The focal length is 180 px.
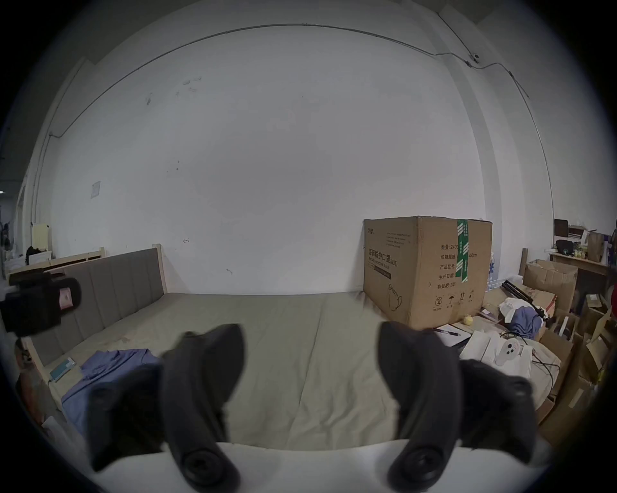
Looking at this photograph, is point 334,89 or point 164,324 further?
point 334,89

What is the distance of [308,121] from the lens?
3.573ft

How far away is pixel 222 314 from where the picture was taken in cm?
85.7

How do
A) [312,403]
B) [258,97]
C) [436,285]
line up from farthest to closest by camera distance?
[258,97] > [436,285] > [312,403]

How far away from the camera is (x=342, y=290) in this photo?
4.046 ft

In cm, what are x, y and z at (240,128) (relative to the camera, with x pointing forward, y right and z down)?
(106.5, -48.3, -84.0)

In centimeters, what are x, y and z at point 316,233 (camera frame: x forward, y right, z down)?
(118.3, 5.2, -8.7)

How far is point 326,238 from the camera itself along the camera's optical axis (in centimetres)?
119.1

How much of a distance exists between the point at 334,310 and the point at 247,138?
4.049 feet

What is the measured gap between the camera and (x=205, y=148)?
3.481 feet

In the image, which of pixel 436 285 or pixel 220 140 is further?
pixel 220 140

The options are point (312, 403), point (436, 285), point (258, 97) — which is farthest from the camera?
point (258, 97)

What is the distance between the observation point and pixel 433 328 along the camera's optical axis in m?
0.638

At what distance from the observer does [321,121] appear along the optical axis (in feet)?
3.583

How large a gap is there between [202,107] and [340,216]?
4.594ft

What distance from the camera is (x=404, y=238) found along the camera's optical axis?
2.300 feet

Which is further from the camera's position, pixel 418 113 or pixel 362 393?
pixel 418 113

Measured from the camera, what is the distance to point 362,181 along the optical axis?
115.9 cm

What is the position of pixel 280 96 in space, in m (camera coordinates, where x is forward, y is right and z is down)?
(1.051, -0.205, -1.116)

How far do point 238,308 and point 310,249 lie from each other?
0.576 meters

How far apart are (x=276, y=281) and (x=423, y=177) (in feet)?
4.421

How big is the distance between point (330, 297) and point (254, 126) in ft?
4.195

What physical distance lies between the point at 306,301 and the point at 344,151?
1.016 meters
